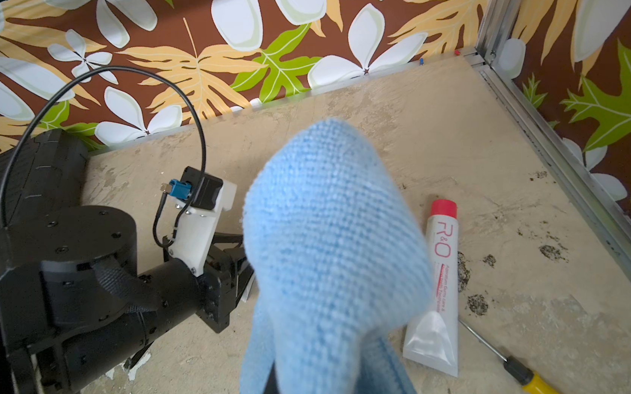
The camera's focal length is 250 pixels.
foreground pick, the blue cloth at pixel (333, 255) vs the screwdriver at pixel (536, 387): blue cloth
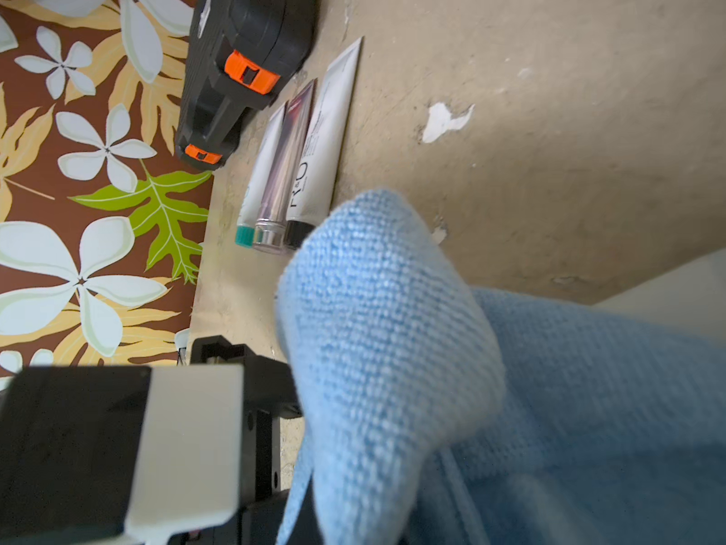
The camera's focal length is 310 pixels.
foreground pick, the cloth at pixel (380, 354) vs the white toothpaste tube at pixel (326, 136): cloth
